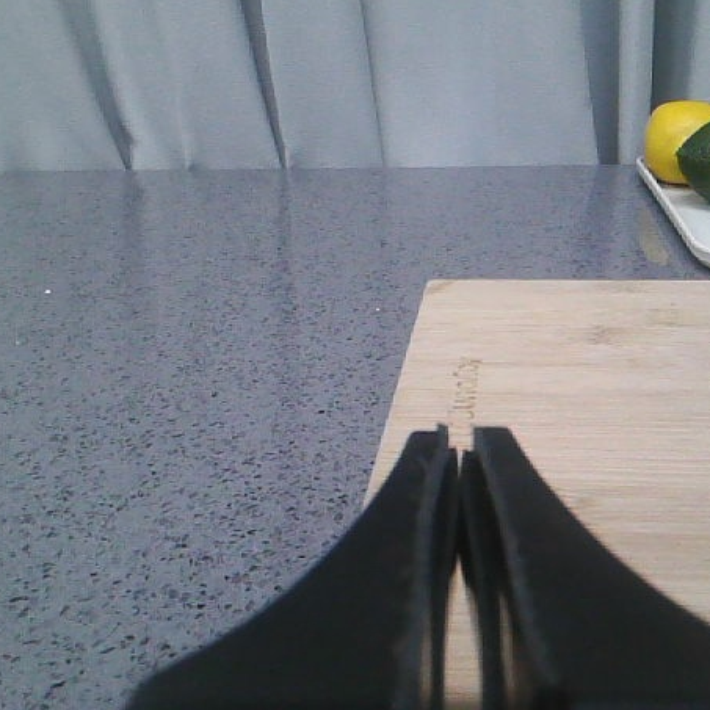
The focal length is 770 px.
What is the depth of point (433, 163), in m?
0.675
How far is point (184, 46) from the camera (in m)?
0.629
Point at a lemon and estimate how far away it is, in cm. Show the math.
Pixel: (674, 119)
Edge pixels: (655, 175), (694, 100)
Size in pixels = sqrt((694 - 655)^2 + (175 - 100)^2) = 85 px
Physical size ≈ 6.1 cm
Depth = focal length * physical size / size in pixels = 770 * 6.1 / 85 = 55.3 cm
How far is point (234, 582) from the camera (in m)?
0.217
